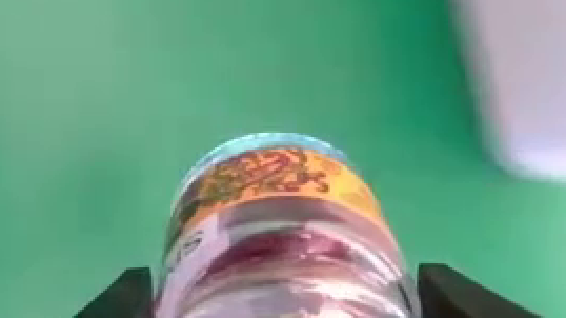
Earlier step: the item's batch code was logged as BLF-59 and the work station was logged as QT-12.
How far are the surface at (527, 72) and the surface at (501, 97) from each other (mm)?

approx. 16 mm

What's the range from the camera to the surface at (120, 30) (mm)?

approx. 192 mm

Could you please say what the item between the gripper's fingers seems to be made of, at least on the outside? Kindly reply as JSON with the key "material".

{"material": "shiny plastic or glass"}

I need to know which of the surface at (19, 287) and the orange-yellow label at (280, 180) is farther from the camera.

the surface at (19, 287)

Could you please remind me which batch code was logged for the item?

BLF-59

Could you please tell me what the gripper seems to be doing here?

Grasping or holding a shiny item

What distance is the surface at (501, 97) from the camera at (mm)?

approx. 252 mm

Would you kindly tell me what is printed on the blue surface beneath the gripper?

The surface is green, with no visible print

